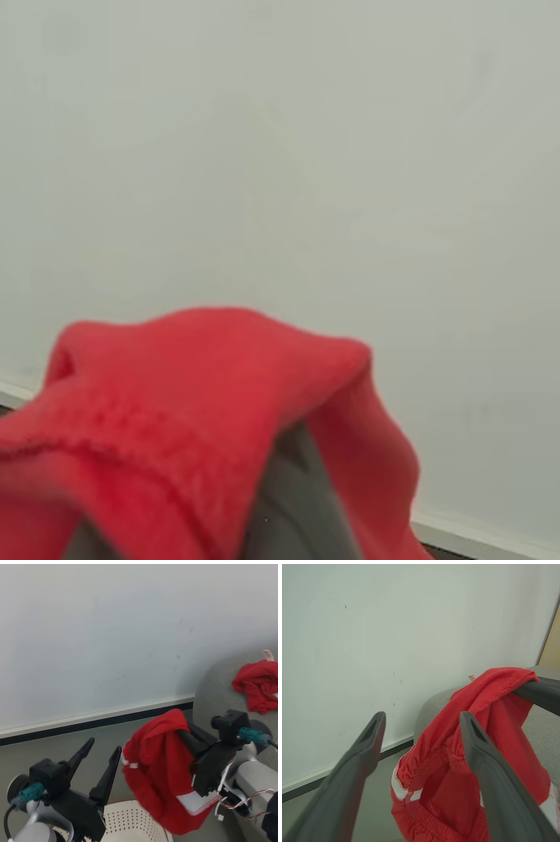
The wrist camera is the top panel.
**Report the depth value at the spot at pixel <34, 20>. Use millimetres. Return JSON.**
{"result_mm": 677}

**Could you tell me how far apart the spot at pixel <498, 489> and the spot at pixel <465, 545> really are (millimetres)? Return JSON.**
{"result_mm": 65}

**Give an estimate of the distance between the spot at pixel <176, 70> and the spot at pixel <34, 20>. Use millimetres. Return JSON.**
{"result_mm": 142}

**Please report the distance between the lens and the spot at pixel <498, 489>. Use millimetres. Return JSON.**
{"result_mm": 677}

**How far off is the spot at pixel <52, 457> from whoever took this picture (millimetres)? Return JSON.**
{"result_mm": 81}

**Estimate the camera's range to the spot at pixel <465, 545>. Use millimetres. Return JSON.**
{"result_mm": 700}

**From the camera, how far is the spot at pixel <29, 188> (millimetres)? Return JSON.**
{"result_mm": 757}

